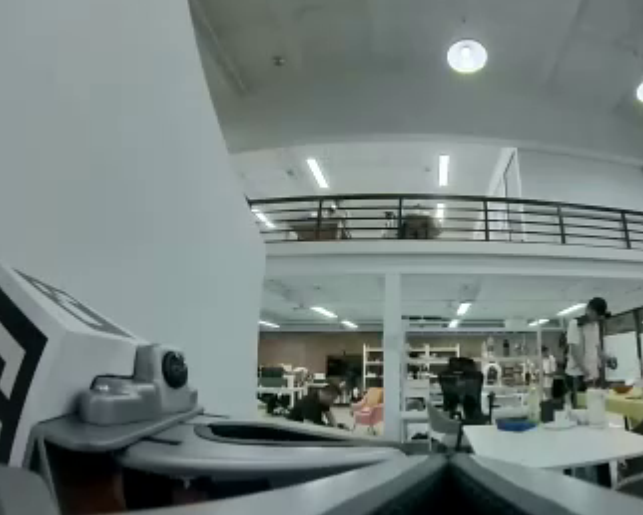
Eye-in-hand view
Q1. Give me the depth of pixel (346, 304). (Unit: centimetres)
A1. roughly 638.8 cm

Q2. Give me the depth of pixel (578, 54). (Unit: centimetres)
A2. roughly 307.6 cm

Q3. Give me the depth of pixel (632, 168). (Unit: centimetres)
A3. roughly 359.8 cm

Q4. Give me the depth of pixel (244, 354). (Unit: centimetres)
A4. roughly 230.6 cm

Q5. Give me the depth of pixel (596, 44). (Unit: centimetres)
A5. roughly 278.4 cm

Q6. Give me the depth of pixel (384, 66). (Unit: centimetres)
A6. roughly 471.3 cm

